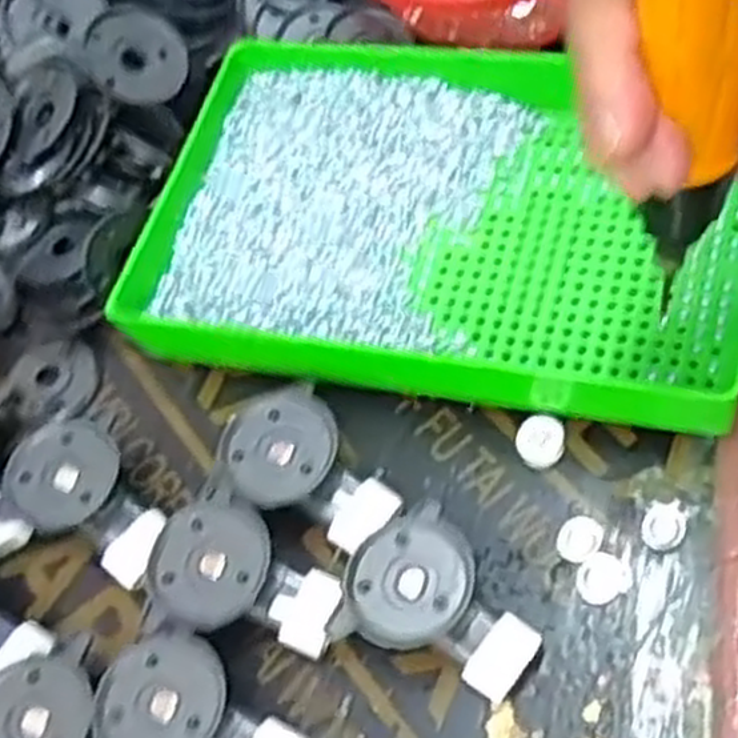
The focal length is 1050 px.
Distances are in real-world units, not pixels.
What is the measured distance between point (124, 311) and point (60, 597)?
11.3 centimetres

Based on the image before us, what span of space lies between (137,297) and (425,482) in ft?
0.446

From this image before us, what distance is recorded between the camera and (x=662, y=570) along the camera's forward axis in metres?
0.355

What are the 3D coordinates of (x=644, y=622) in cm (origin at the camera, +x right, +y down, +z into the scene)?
(9.4, 8.7, 34.8)

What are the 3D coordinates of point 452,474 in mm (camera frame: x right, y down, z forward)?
(32, 41, 398)

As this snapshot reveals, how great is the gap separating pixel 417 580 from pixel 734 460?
0.121 meters

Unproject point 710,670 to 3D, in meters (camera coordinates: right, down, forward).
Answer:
(0.114, 0.101, 0.333)

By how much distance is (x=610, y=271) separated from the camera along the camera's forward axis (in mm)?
405

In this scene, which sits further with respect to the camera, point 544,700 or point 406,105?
point 406,105

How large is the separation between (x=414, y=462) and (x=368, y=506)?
31mm

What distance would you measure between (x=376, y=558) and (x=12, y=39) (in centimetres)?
28.1

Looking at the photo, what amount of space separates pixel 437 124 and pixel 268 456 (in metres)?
0.163

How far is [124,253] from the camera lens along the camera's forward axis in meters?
0.455

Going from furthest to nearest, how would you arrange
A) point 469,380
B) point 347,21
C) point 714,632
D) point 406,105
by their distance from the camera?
point 347,21
point 406,105
point 469,380
point 714,632

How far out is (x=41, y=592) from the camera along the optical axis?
42.1 cm

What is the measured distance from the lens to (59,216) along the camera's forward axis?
0.476 meters

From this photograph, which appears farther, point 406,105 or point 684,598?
point 406,105

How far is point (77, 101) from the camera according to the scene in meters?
0.461

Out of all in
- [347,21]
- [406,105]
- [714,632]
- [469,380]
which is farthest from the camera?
[347,21]

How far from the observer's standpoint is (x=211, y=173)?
1.539ft

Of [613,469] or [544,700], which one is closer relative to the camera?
[544,700]

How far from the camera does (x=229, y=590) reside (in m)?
0.368

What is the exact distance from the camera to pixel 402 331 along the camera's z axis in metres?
0.411
